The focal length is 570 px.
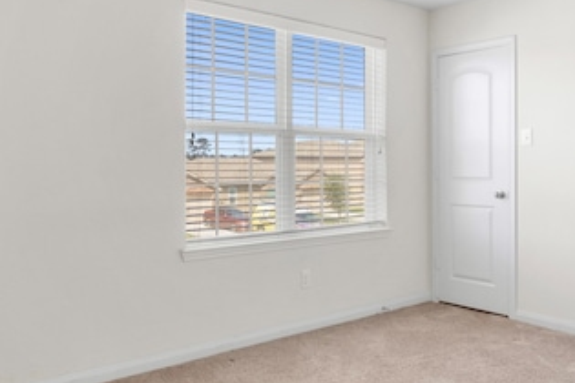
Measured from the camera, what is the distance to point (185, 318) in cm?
331

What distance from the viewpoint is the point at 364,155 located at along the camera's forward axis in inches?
173

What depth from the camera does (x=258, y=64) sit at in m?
3.66

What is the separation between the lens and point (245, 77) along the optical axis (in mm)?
3595

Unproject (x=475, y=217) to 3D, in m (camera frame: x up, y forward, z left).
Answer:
(-0.20, 4.57, -1.48)

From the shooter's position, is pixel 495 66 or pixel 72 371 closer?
pixel 72 371

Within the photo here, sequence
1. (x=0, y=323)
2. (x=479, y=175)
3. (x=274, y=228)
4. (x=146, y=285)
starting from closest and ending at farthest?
(x=0, y=323) < (x=146, y=285) < (x=274, y=228) < (x=479, y=175)

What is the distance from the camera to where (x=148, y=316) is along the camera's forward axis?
10.3 ft

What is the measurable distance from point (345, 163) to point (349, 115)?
0.36 meters

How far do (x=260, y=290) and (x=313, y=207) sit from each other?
746 millimetres

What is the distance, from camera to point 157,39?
3129 mm

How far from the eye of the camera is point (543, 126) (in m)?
4.12

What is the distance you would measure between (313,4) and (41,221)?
2.34 meters

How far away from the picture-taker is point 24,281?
2.70 meters

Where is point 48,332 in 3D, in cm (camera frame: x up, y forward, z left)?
(-69, 278, 118)

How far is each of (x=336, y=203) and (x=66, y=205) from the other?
6.67ft

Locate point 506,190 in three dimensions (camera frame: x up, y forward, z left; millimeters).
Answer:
(15, 4346, -1642)

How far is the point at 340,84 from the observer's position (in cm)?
419

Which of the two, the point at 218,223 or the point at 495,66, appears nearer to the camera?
the point at 218,223

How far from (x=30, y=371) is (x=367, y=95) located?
2985mm

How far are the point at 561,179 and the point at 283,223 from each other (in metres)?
1.96

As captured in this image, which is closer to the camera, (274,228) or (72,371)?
(72,371)

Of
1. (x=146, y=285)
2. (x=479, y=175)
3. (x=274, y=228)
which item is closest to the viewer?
(x=146, y=285)
